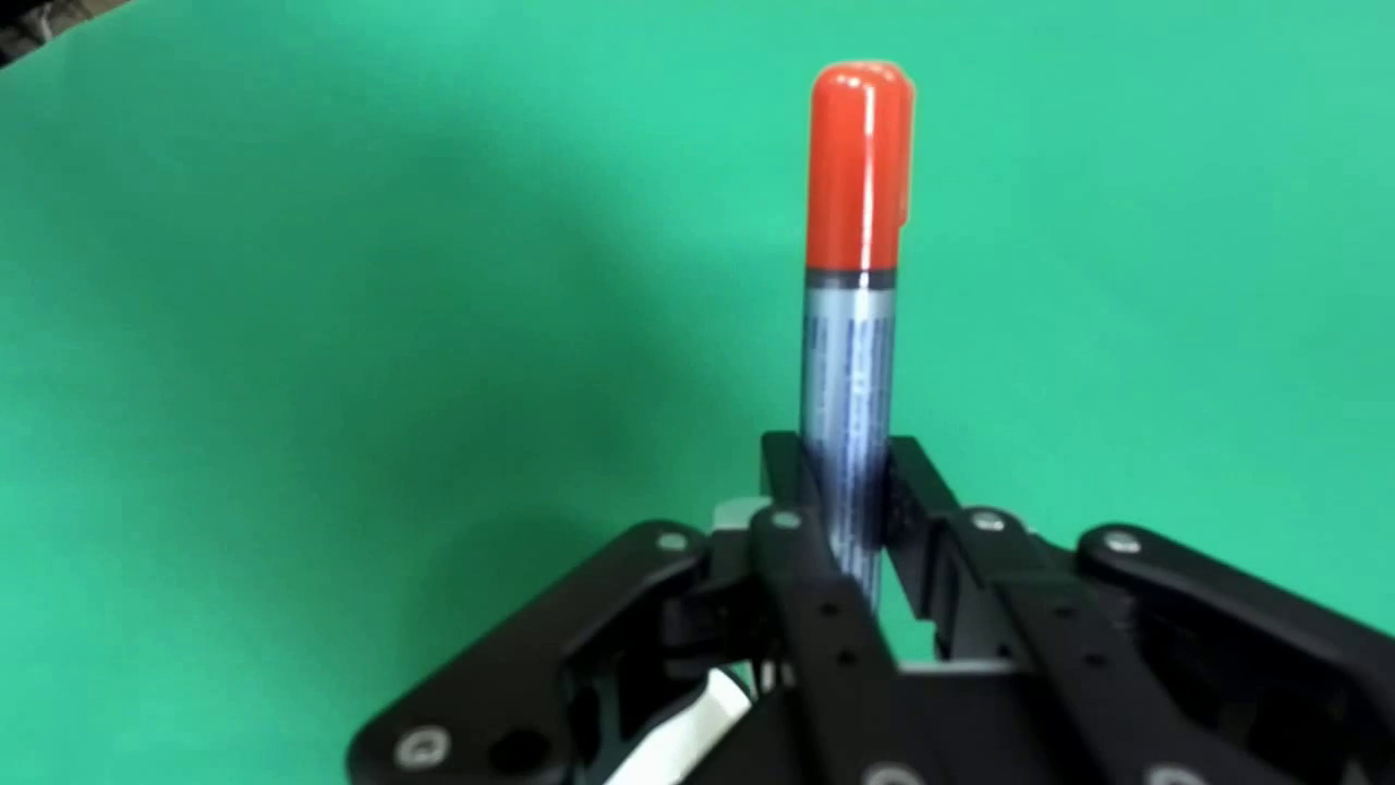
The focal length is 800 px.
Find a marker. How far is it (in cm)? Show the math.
Position in the image: (864, 91)
Endpoints: (804, 332), (891, 336)
Size in the image = √((891 − 804)² + (336 − 332)²) = 87 px
True size ≈ 1.7 cm
Depth = focal length × true size / size in the image = 800 × 1.7 / 87 = 15.6 cm
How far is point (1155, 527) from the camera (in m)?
0.351
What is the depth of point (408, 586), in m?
0.304
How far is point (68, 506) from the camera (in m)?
0.297
